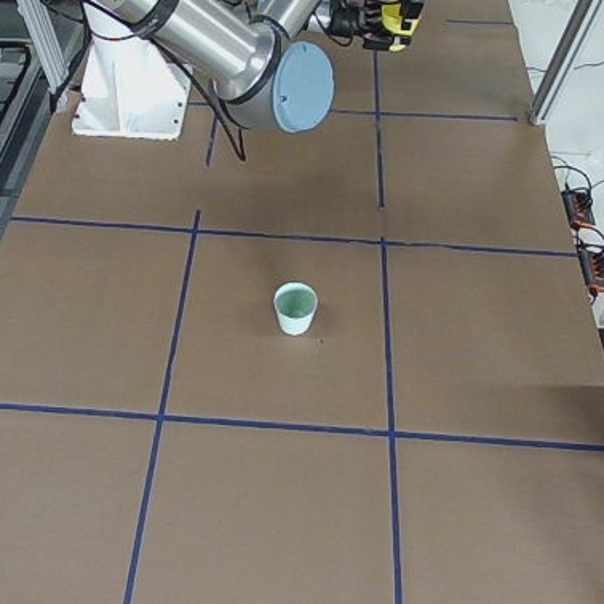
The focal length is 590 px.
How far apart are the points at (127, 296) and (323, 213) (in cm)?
44.9
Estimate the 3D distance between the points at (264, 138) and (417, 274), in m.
0.496
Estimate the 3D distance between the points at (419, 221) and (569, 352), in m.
0.386
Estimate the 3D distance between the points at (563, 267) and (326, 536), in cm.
71.2
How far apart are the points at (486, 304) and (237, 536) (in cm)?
62.8
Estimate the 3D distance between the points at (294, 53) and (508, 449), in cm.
72.8
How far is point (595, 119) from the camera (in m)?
1.609
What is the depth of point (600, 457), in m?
0.979
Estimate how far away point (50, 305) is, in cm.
114.9
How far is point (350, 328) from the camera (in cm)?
112.2
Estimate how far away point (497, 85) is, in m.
1.526
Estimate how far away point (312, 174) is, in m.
1.346
